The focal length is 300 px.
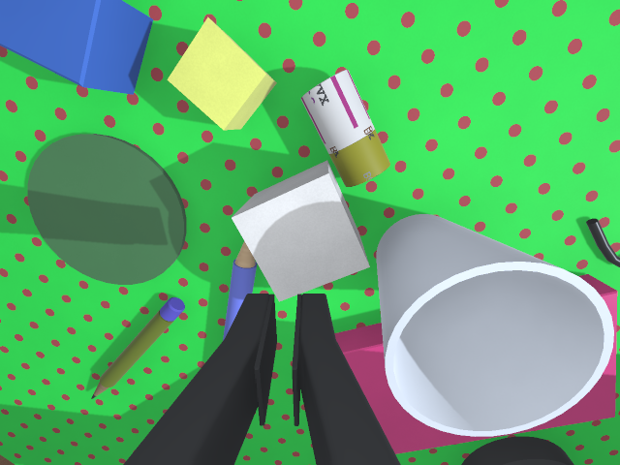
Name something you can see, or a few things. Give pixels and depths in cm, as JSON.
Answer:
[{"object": "coaster", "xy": [107, 208], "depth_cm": 18.2}, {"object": "marker", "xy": [140, 344], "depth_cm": 20.6}, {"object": "block", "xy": [301, 232], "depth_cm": 13.5}, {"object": "cube", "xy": [78, 39], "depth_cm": 12.1}, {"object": "battery", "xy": [346, 129], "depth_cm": 14.0}, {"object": "cup", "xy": [484, 329], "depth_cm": 15.0}]

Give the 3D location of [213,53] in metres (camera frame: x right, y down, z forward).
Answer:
(-0.041, -0.076, 0.127)

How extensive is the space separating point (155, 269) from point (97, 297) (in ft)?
0.179

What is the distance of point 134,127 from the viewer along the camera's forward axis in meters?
0.169

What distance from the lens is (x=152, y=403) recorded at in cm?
24.2

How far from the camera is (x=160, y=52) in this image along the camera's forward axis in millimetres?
156

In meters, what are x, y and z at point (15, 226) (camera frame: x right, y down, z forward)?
(-0.190, -0.004, 0.193)

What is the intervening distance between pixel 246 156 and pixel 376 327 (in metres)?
0.138

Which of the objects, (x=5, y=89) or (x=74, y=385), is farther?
(x=74, y=385)

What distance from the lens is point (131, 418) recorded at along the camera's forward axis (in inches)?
9.83

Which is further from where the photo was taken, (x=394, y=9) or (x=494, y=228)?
(x=494, y=228)

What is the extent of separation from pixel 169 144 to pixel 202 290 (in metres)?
0.095

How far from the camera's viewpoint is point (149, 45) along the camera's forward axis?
155 millimetres

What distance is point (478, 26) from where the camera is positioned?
14.6 cm

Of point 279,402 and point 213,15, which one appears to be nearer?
point 213,15

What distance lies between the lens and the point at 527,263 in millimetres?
91

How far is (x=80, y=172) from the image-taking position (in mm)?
175

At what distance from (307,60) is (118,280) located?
7.08 inches
